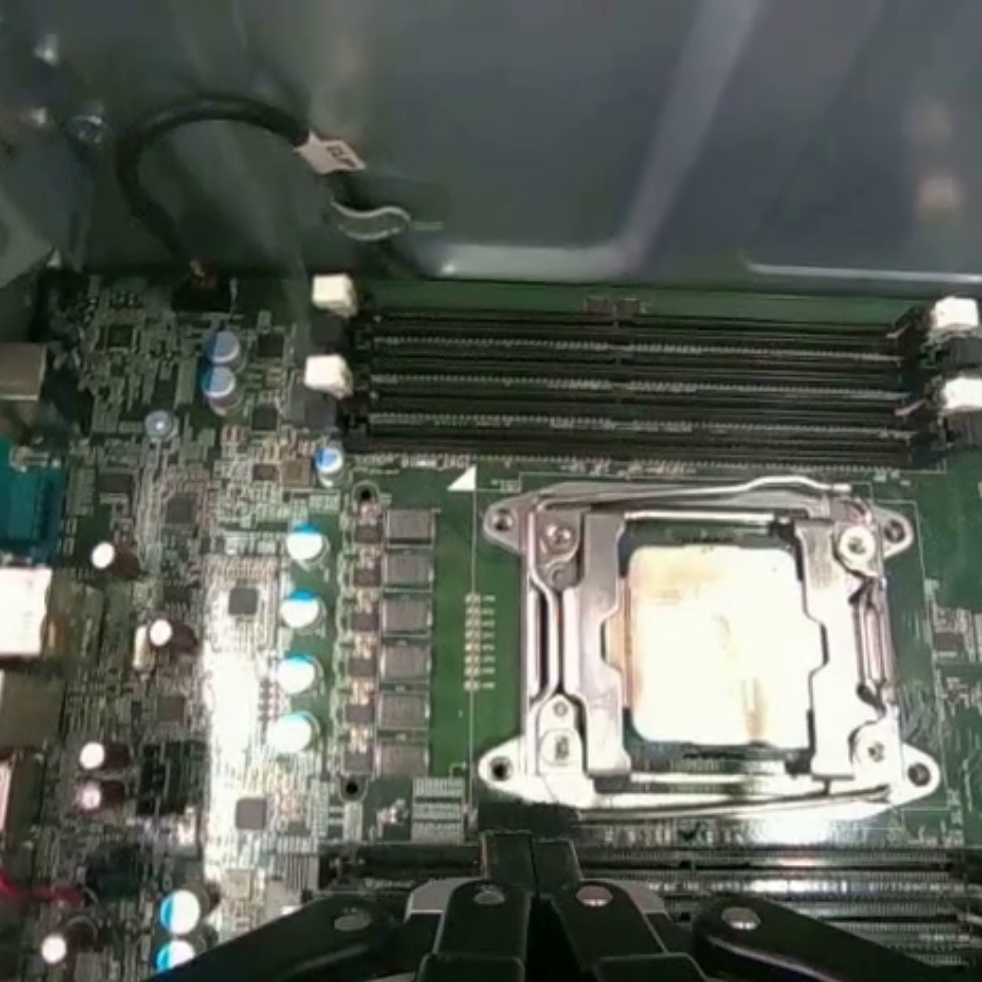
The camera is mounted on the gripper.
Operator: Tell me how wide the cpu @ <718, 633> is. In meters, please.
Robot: 0.049 m
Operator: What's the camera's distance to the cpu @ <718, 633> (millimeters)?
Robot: 188 mm
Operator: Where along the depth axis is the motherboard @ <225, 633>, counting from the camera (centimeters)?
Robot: 19.1 cm
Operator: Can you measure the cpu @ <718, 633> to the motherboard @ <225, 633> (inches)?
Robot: 4.4 in
